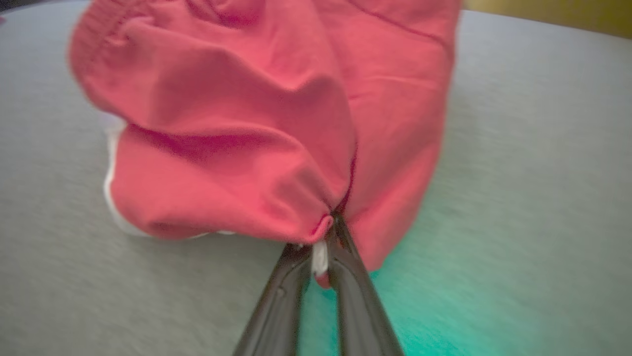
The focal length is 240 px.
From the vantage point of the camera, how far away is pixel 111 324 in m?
0.098

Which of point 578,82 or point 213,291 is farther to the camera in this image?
point 578,82

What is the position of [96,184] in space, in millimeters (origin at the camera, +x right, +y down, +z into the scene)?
(-122, -8, 131)

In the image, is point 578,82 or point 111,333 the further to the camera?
point 578,82

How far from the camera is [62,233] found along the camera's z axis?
0.118 metres

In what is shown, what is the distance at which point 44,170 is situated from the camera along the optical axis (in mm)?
139

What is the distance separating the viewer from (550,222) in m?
0.110

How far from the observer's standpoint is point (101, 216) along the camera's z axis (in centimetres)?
12.1

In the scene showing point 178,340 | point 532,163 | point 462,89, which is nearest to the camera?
point 178,340

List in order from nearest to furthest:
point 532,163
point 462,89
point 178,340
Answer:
point 178,340, point 532,163, point 462,89

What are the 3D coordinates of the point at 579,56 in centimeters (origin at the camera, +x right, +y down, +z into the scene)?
(22.7, -12.2, 19.6)

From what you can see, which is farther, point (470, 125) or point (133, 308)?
point (470, 125)

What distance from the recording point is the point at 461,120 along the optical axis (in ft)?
0.479

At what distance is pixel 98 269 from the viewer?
0.356 ft

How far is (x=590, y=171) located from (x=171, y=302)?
0.217 metres

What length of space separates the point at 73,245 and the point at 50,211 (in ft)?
0.100

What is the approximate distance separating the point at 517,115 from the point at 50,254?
26.9 cm

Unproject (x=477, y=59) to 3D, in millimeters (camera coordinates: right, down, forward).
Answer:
(126, -108, 186)

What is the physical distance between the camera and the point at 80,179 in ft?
0.439

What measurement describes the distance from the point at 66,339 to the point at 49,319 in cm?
1.4

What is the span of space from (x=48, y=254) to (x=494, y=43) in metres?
0.337

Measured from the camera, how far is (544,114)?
5.83 inches

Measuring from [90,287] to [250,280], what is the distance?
2.87 inches
